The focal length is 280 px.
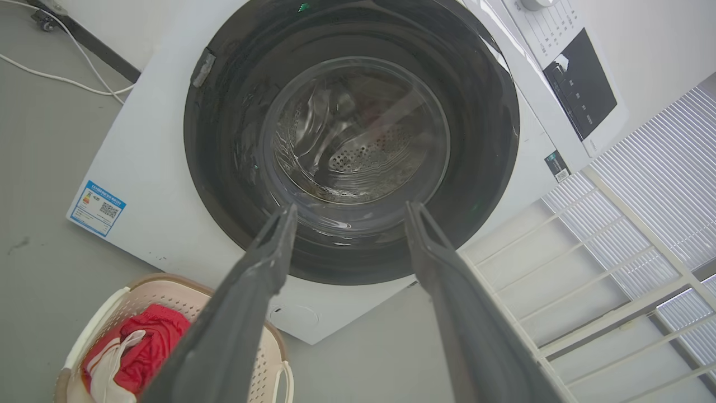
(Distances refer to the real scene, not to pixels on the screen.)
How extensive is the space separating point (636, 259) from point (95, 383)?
239.8cm

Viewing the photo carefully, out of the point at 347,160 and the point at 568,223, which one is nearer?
the point at 347,160

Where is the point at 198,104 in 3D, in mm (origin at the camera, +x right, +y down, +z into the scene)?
(-212, -121, 363)

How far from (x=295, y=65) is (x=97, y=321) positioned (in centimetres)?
41.0

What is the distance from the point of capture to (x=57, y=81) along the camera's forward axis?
691mm

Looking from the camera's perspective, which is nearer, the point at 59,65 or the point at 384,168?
the point at 384,168

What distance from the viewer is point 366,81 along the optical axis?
0.415 m

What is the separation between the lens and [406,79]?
39.6cm

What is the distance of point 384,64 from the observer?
0.380 metres

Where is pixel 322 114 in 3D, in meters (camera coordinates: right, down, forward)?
(-0.058, -0.133, 0.458)

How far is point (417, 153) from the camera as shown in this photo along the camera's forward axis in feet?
1.570

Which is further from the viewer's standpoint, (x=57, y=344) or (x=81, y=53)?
(x=81, y=53)

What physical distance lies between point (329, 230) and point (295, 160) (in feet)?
0.486

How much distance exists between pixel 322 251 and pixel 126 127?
1.222 ft

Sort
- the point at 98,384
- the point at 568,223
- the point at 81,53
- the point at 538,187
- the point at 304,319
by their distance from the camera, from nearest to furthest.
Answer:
1. the point at 98,384
2. the point at 538,187
3. the point at 304,319
4. the point at 81,53
5. the point at 568,223

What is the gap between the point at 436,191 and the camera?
0.475 metres

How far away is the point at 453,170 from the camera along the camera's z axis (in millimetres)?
449

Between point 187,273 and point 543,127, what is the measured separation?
0.724 metres

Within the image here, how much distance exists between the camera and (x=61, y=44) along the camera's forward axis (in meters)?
0.775

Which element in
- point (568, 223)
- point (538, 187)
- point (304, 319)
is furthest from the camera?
point (568, 223)

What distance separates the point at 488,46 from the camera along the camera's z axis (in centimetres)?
34.3

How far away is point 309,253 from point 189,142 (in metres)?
0.268

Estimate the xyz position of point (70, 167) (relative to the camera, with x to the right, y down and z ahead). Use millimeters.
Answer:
(-644, -61, 585)
